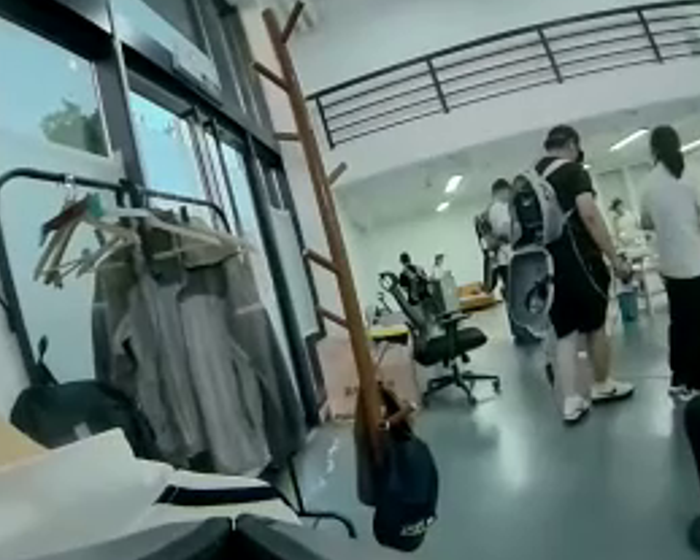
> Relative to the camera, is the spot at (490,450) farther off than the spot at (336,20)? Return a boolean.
False
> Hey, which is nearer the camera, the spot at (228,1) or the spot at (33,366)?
The spot at (33,366)
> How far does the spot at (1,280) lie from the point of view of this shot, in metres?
0.59 metres
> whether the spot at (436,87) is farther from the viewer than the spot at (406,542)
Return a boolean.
True
